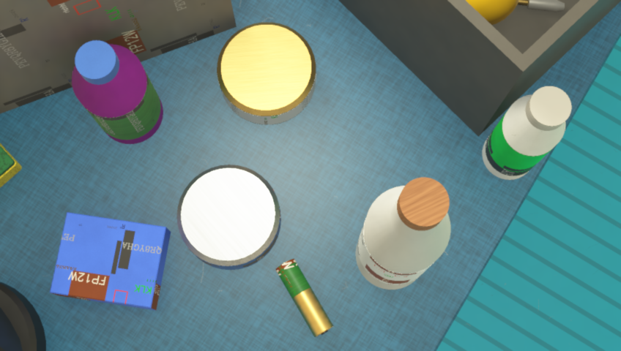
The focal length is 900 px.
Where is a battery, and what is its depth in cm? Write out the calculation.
Position in the image: (304, 297)
Edge pixels: (284, 263), (324, 333)
Apparent size = √((324 - 284)² + (333 - 263)²) = 81 px
True size ≈ 6.6 cm
Depth = focal length × true size / apparent size = 900 × 6.6 / 81 = 73.3 cm
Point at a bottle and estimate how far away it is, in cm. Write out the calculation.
Position in the image: (403, 233)
Edge pixels: (374, 202), (434, 262)
Apparent size = √((434 - 374)² + (262 - 202)²) = 85 px
True size ≈ 5.8 cm
Depth = focal length × true size / apparent size = 900 × 5.8 / 85 = 61.4 cm
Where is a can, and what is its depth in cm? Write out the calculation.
Position in the image: (266, 73)
Edge pixels: (266, 22), (266, 124)
Apparent size = 124 - 22 = 102 px
True size ≈ 8.8 cm
Depth = focal length × true size / apparent size = 900 × 8.8 / 102 = 77.6 cm
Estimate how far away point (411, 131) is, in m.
0.79
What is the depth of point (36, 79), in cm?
75.5
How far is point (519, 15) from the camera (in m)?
0.81
